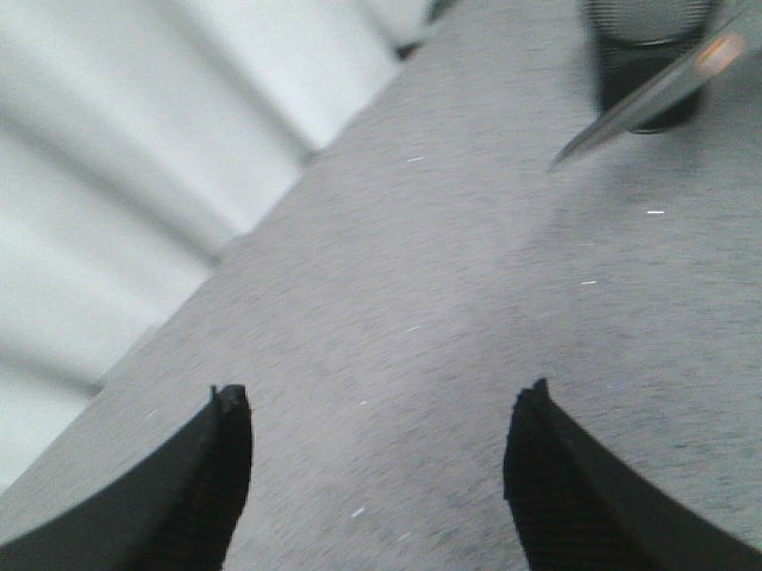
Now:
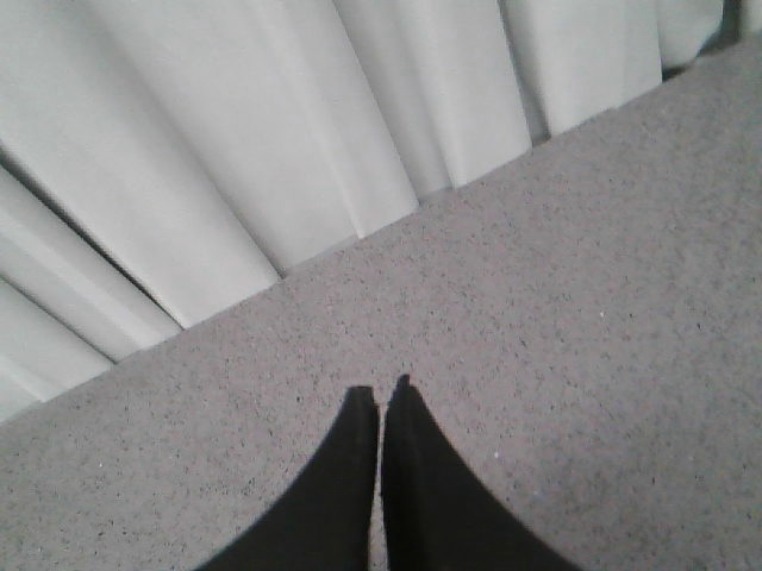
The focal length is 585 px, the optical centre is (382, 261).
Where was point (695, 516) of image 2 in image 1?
hidden
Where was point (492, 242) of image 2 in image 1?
[292, 284]
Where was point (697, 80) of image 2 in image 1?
[435, 50]
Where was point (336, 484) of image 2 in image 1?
on the gripper
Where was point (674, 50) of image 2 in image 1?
[407, 24]
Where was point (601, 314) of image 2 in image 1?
[411, 329]
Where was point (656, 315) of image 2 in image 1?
[459, 313]
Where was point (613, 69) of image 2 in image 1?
[351, 67]
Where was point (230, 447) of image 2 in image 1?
out of view
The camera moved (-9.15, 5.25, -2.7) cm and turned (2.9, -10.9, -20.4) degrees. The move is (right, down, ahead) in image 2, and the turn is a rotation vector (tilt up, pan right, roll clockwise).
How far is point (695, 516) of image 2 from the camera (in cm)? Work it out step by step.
Match in image 1: hidden, so can't triangulate
Depth by eye ≈ 36.2 cm
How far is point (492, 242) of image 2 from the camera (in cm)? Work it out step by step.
Match in image 1: (292, 284)
Lens distortion: small
Corrected for the turn = (292, 284) rotated by (-2.9, 10.9, 20.4) degrees = (394, 300)
Disparity in x = 394 - 492 = -98 px
Pixels from centre = 394 - 382 = 12 px
Depth = (focal length · move right - pixels from centre · move ahead) / disparity = (585 · (-9.15) - 12 · (-2.7)) / (-98) = (-5352.75 - (-32.4)) / (-98) = -5320.35 / (-98) = 54.3 cm
